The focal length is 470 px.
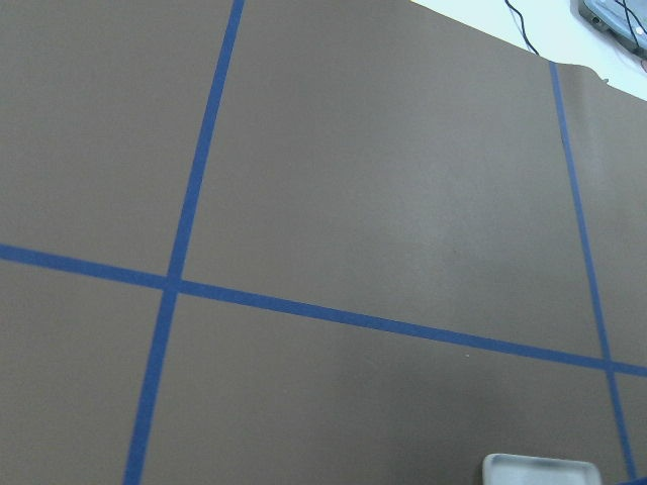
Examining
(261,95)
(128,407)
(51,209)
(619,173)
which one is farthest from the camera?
(619,173)

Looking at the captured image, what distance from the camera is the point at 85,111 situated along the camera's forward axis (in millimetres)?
380

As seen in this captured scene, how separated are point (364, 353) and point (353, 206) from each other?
124mm

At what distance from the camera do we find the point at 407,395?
0.340 metres

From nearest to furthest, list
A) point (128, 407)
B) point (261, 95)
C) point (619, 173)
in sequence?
point (128, 407) → point (261, 95) → point (619, 173)

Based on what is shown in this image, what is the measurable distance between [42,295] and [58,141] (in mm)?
125

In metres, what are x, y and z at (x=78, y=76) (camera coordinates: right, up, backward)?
(-0.205, 0.141, -0.392)

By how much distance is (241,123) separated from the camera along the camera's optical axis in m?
0.408

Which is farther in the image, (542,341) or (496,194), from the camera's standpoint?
(496,194)

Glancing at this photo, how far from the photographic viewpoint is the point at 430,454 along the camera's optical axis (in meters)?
0.325

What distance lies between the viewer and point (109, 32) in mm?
418

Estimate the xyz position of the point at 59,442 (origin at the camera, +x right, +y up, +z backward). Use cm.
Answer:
(-15.9, -11.8, -28.1)

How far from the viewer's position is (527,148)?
47.4 cm

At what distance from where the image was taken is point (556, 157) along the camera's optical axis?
0.479 metres

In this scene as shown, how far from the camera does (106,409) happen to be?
0.964ft

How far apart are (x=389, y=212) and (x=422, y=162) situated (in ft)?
0.222

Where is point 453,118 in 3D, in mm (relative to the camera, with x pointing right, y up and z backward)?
(129, 126, -469)

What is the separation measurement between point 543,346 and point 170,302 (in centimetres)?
29.3

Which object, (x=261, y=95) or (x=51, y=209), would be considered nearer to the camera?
(x=51, y=209)

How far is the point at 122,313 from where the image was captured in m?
0.320

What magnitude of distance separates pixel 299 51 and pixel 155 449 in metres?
0.369

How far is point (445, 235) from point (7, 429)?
341 mm

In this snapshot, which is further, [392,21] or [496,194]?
[392,21]
